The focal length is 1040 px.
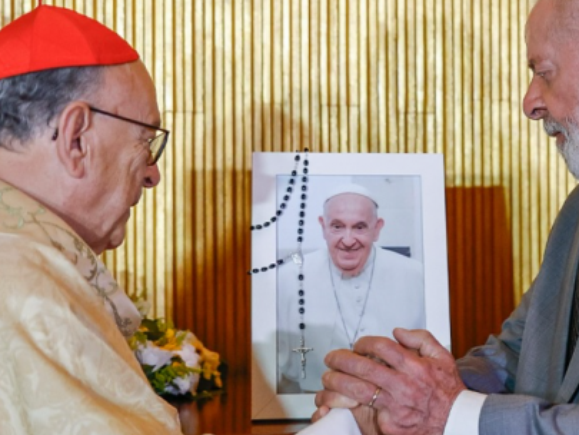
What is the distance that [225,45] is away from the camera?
3.14 metres

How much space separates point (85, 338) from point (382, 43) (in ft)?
6.46

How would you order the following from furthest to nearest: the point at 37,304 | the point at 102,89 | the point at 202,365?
the point at 202,365, the point at 102,89, the point at 37,304

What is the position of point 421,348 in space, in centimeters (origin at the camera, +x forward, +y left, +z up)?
(221, -28, -28)

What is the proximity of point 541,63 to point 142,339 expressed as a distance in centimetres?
121

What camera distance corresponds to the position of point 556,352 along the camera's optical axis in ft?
7.00

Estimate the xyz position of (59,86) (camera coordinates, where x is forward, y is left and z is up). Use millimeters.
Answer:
(1716, 375, 213)

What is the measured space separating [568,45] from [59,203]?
43.7 inches

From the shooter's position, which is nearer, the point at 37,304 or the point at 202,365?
the point at 37,304

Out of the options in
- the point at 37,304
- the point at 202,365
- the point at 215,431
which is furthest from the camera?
the point at 202,365

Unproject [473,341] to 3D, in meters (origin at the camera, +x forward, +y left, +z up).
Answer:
(3.24, -0.58, -0.39)

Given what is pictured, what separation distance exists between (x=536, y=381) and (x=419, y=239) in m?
0.67

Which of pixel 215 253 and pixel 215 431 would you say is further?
pixel 215 253

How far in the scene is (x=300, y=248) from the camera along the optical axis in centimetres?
272

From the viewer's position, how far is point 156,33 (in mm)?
3120

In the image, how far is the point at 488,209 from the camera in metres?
3.27

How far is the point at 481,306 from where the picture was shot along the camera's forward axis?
3.24m

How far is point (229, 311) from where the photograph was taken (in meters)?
3.14

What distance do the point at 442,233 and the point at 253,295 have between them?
534 mm

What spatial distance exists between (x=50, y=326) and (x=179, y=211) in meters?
1.72

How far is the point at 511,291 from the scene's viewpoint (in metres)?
3.26

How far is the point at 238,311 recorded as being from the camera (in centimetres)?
314

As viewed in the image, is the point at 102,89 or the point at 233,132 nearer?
the point at 102,89
